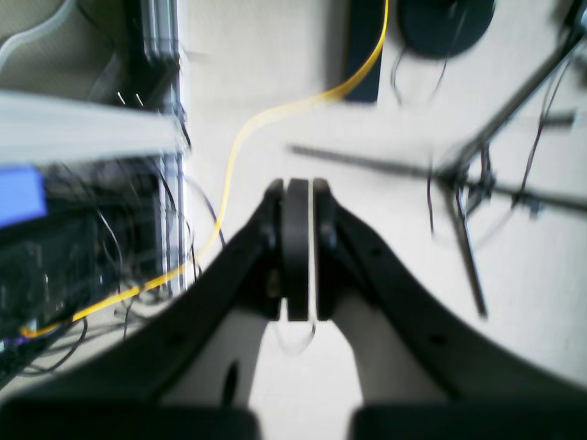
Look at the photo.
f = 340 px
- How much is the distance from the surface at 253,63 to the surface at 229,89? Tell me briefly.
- Somewhere around 6.5 cm.
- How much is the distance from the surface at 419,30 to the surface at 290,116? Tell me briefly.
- Somewhere around 26.2 cm.
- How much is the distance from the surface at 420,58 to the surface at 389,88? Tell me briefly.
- Somewhere around 7.4 cm.
